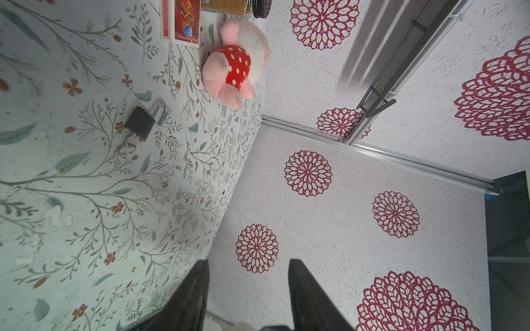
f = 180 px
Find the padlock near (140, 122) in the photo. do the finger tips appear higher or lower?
lower
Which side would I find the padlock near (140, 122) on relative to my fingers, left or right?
left
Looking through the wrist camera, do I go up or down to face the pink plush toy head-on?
up
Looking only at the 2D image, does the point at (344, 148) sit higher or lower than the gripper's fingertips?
higher
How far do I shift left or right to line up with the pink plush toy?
2.2 centimeters to the left
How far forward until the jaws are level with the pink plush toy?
30.3 centimeters
